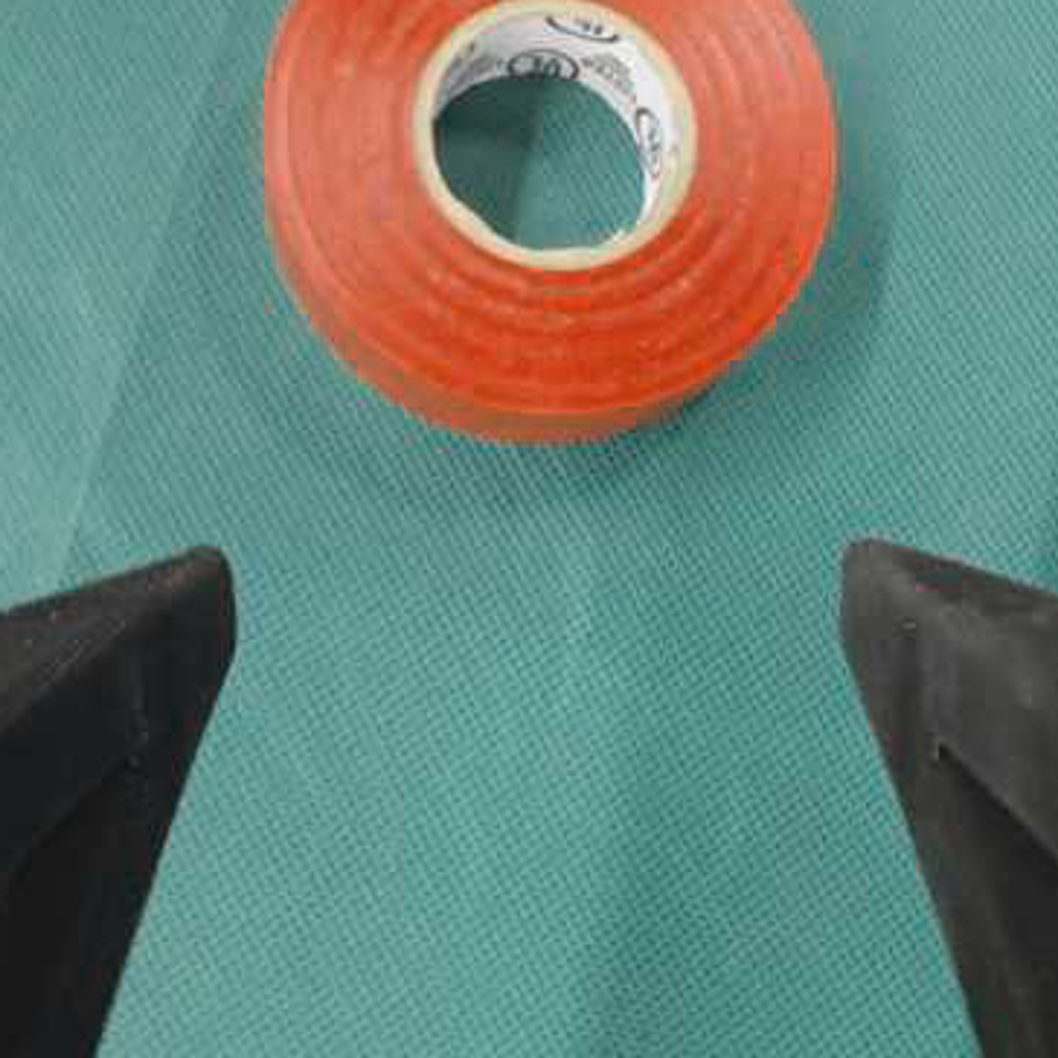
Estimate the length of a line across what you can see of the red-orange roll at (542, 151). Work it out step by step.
Actual span ≈ 7.3 cm
Edge pixels: (265, 151), (835, 151)
Apparent span = 835 - 265 = 570 px
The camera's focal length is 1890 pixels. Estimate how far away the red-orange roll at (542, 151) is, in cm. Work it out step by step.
Distance = focal length × actual span / apparent span = 1890 × 7.3 / 570 = 24.2 cm
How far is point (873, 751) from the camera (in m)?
0.249
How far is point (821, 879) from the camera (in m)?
0.245
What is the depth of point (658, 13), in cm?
24.4
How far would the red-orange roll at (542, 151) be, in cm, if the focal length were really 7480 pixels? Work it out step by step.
Distance = focal length × actual span / apparent span = 7480 × 7.3 / 570 = 95.8 cm
